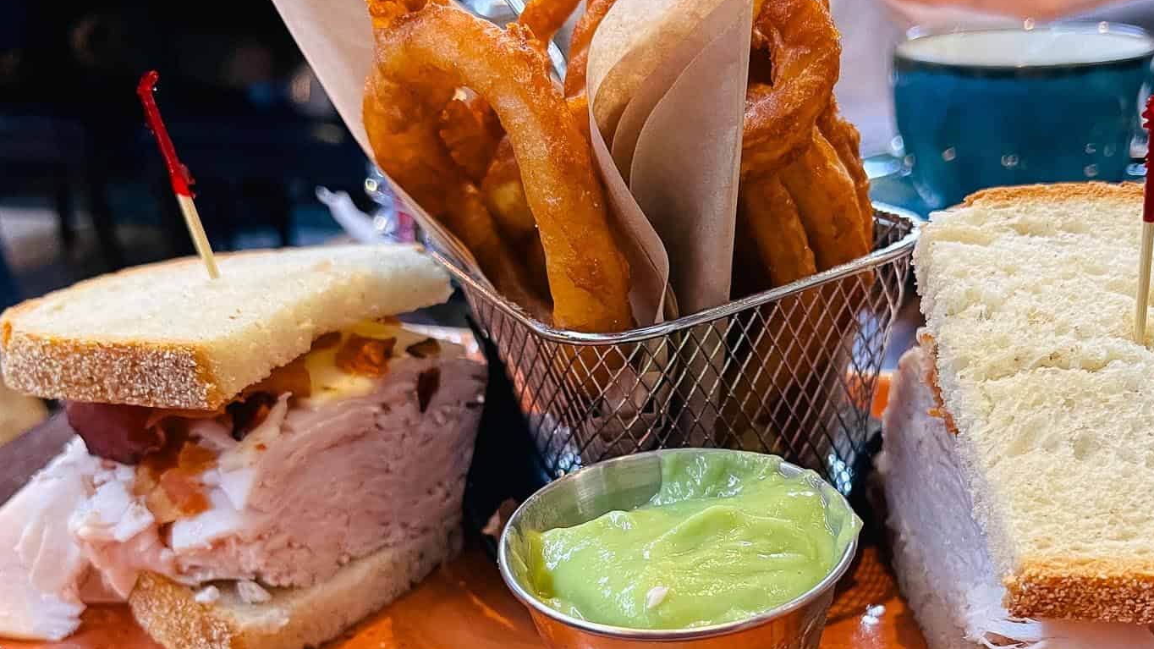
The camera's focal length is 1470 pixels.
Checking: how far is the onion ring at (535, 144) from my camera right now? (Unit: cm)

Maybe 31.7 cm.

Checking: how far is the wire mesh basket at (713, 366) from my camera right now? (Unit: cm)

Maybe 34.8 cm.

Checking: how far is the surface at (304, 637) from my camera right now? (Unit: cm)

Maybe 35.3 cm.

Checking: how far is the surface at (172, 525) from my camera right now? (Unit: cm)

Maybe 35.1 cm.

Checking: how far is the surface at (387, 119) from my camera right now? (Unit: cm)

Maybe 33.6 cm.

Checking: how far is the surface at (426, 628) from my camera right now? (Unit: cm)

Maybe 36.3 cm.

